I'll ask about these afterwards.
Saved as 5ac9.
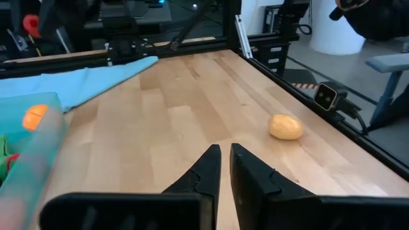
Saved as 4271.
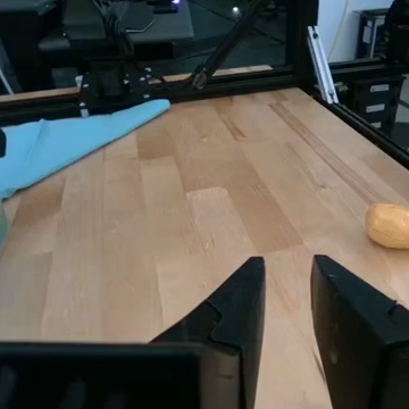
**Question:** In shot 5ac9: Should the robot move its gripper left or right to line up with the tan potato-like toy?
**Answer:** Right.

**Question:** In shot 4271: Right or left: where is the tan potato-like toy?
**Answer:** Right.

